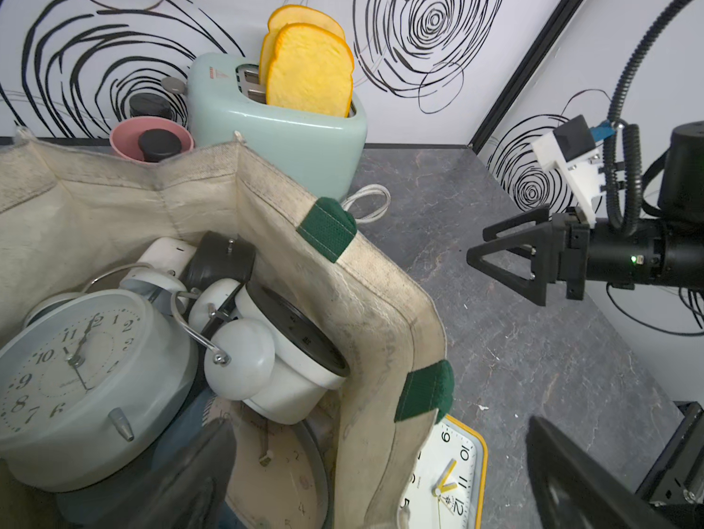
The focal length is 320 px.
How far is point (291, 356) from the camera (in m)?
0.227
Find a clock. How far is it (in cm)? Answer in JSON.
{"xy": [78, 392], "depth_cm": 19.6}
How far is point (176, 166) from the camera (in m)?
0.240
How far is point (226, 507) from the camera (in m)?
0.177
